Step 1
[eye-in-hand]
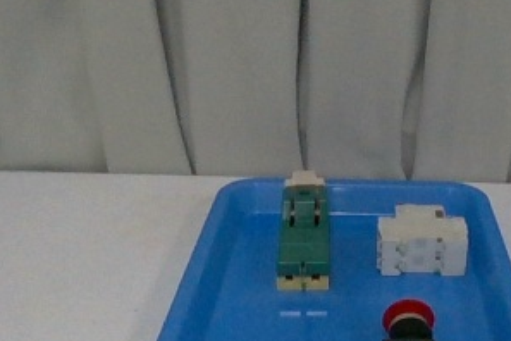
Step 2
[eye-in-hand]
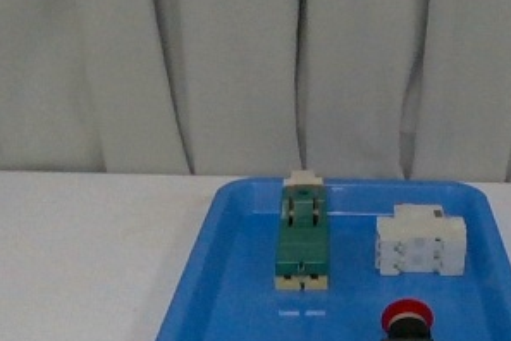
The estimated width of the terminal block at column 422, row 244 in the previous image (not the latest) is 7.5 centimetres.
